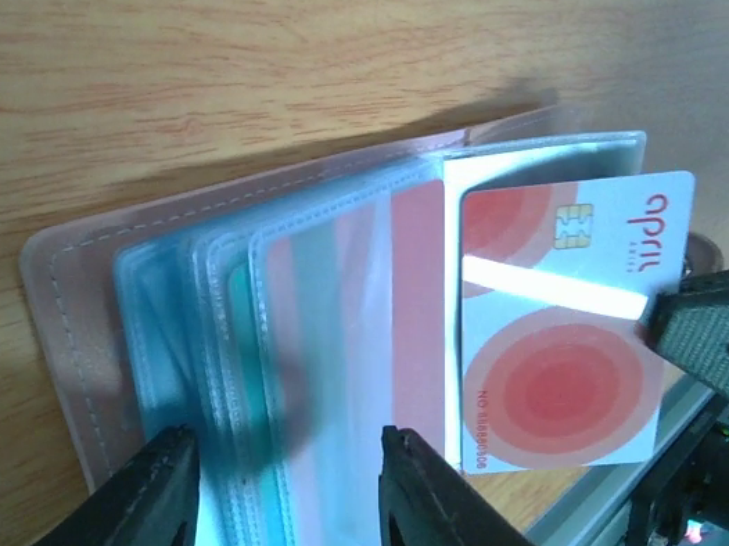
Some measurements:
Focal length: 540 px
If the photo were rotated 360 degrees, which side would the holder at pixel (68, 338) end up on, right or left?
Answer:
left
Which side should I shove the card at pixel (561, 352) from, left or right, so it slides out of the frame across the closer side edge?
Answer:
left
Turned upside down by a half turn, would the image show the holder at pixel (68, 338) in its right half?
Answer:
yes
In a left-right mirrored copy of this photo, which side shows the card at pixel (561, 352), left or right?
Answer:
left
